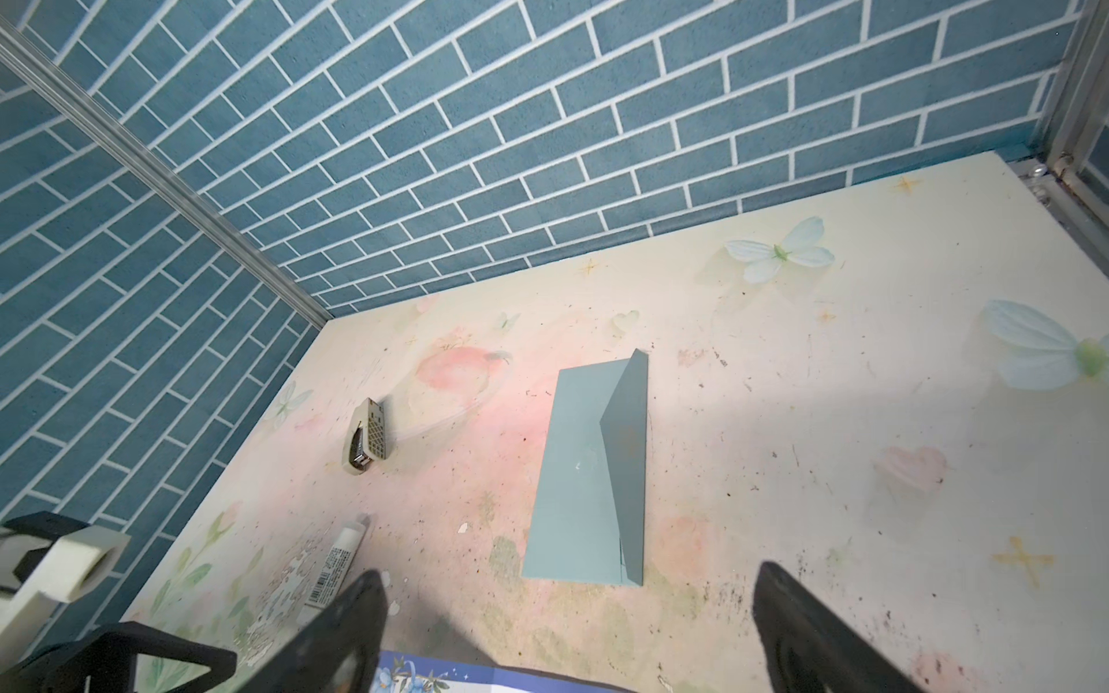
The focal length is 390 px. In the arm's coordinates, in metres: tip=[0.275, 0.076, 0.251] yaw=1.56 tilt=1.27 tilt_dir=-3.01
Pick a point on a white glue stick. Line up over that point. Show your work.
White glue stick: pixel (341, 556)
Going straight down, the gripper lands: below the picture
Gap right in the picture ~ -0.359 m
Gap up in the picture ~ 0.130 m
Picture right, in the arm's axes = (cos(yaw), sin(yaw)) = (cos(1.56), sin(1.56)) = (0.011, 1.000)
Picture up, in the arm's axes = (-sin(yaw), cos(yaw)) = (-1.000, 0.011)
Move = gap right * picture right + gap up * picture up = -0.359 * (0.011, 1.000) + 0.130 * (-1.000, 0.011) = (-0.134, -0.358) m
Target = tip + move = (0.275, 0.076) + (-0.134, -0.358) = (0.141, -0.282) m
Distance to move = sqrt((-0.134)**2 + (-0.358)**2) = 0.382 m
Lined up to begin with (within 0.02 m)? 0.382 >= 0.02, so no
